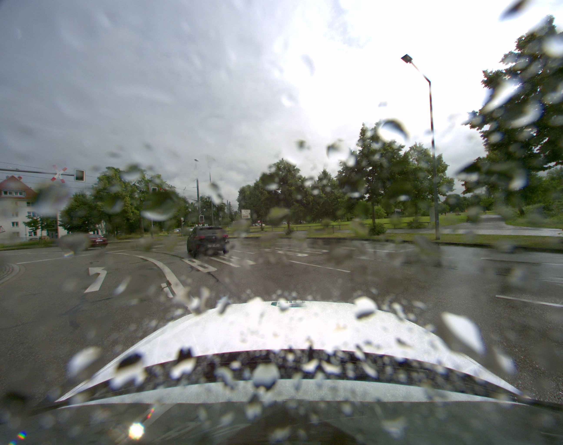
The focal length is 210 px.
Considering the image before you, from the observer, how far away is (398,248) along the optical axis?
406 inches

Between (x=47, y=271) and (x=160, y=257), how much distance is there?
4.04 m

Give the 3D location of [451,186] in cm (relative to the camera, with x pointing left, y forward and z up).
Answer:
(-1673, 2124, 346)

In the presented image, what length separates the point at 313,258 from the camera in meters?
8.68

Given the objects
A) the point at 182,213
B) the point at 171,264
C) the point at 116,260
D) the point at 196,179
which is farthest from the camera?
the point at 182,213

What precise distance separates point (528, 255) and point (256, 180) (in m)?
33.5

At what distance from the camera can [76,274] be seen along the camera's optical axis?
7.51 metres

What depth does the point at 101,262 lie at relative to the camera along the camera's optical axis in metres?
10.3

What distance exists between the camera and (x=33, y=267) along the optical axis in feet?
33.2

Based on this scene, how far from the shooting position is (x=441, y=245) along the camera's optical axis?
1145 cm

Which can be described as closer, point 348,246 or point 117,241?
point 348,246

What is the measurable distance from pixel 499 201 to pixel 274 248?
42001 mm

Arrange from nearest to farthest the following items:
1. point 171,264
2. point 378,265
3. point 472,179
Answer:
point 378,265
point 171,264
point 472,179

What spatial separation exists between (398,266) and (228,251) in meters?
7.37

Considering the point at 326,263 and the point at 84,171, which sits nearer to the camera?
the point at 326,263

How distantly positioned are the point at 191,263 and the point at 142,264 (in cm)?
198

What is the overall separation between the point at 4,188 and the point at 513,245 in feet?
320

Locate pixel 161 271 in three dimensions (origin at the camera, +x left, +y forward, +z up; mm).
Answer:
(4377, 7422, -1727)

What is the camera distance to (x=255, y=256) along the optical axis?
1003 centimetres

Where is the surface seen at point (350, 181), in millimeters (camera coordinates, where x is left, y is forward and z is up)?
(-5487, 17864, 3277)

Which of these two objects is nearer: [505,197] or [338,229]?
[338,229]

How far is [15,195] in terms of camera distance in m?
56.3

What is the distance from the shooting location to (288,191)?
2270cm
